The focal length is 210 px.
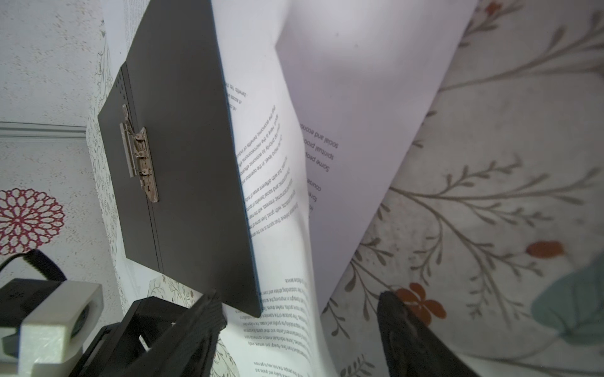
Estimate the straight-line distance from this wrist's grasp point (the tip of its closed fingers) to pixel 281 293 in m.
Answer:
0.067

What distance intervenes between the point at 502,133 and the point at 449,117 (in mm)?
17

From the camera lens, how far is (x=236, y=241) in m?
0.180

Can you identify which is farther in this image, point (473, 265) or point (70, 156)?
point (70, 156)

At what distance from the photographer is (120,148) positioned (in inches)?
15.42

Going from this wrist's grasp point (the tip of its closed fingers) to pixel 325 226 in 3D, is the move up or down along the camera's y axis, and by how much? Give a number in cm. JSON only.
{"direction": "up", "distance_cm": 2.7}

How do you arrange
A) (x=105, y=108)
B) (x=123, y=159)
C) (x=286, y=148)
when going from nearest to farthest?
(x=286, y=148) < (x=123, y=159) < (x=105, y=108)

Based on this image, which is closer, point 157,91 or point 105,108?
point 157,91

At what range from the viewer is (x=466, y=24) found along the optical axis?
0.245ft

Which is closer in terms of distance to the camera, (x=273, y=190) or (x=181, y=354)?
(x=181, y=354)

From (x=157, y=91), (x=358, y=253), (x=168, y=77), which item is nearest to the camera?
(x=358, y=253)

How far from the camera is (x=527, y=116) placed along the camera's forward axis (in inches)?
2.68

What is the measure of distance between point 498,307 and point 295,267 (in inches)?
3.95

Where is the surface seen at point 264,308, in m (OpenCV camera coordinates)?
(-0.029, 0.095, 0.171)

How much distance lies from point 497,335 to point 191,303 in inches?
11.93

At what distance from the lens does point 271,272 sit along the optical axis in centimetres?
15.9

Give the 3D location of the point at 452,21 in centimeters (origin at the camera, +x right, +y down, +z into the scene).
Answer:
(5.6, -5.6, 7.7)

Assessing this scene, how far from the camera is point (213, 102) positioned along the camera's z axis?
179 millimetres

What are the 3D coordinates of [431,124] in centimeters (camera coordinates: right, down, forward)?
(5.3, -2.2, 8.5)

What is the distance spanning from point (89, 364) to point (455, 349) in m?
0.235

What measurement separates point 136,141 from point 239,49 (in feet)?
0.779

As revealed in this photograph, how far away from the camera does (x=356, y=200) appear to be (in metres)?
0.109

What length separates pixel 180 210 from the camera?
250mm

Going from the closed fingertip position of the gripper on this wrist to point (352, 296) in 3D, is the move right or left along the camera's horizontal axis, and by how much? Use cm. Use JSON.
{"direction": "right", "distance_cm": 3.0}

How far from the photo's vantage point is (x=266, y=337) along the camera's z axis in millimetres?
175

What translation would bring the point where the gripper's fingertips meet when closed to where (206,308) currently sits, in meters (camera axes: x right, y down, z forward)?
(-0.035, -0.005, -0.013)
